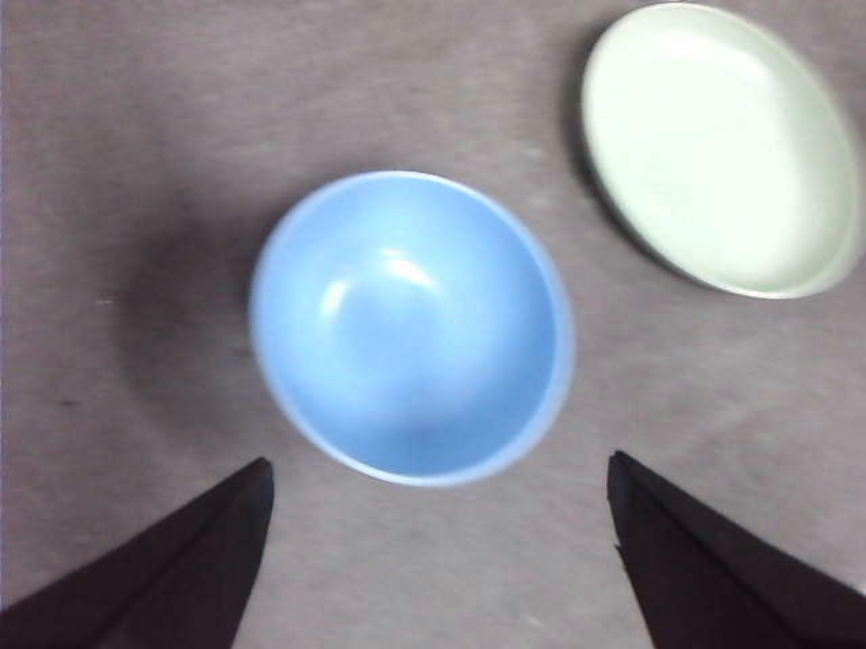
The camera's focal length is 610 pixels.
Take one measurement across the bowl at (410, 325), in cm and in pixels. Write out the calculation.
True size ≈ 13.7 cm
Edges: (412, 172), (412, 484)
Apparent size = 484 - 172 = 312 px
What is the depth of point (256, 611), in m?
0.264
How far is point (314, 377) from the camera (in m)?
0.277
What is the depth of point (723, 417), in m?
0.354
